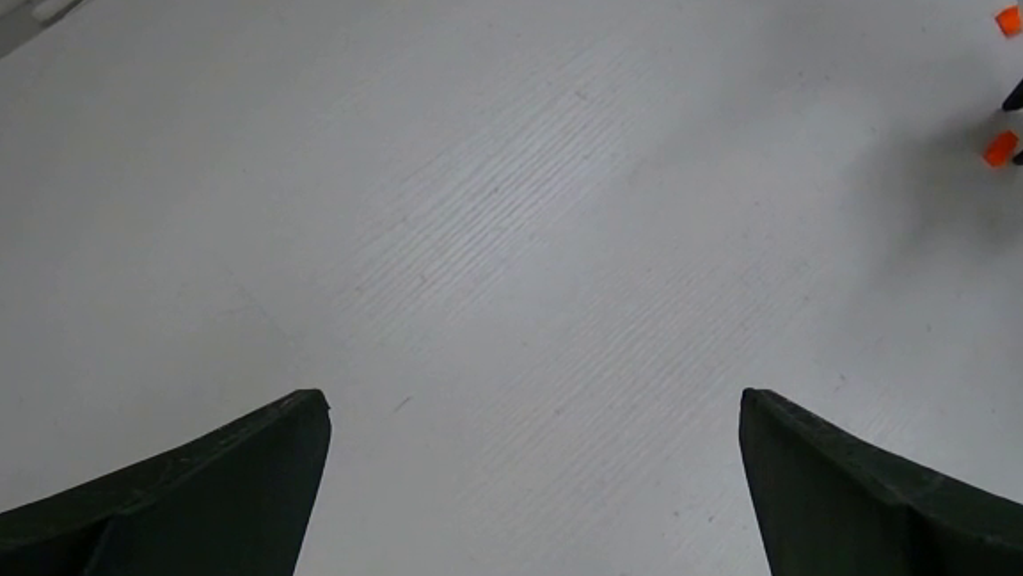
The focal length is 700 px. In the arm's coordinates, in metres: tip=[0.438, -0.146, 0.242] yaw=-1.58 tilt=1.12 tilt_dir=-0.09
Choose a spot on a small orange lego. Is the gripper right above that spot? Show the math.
Small orange lego: pixel (999, 153)
Where the gripper would land: (476, 451)
Gap right in the picture ≈ 0.340 m
Gap up in the picture ≈ 0.192 m
Picture right, in the arm's axes = (cos(yaw), sin(yaw)) = (cos(-1.58), sin(-1.58)) = (-0.009, -1.000)
Picture up, in the arm's axes = (-sin(yaw), cos(yaw)) = (1.000, -0.009)
Move = gap right × picture right + gap up × picture up = 0.340 × (-0.009, -1.000) + 0.192 × (1.000, -0.009) = (0.189, -0.342) m
Goal = tip + move = (0.438, -0.146) + (0.189, -0.342) = (0.627, -0.488) m
Length of the move = √(0.189² + (-0.342)²) = 0.391 m
Lined up (within 0.02 m)? 0.391 ≥ 0.02, so no
